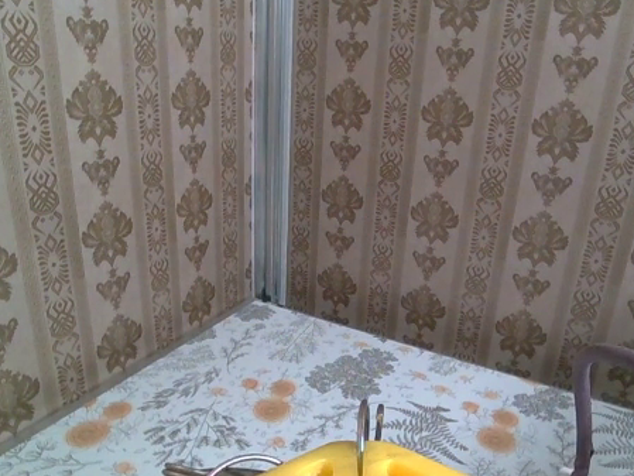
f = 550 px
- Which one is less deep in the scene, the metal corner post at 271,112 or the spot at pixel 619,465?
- The spot at pixel 619,465
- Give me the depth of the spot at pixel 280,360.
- 68.0 centimetres
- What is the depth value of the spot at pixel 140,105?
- 62.8 centimetres
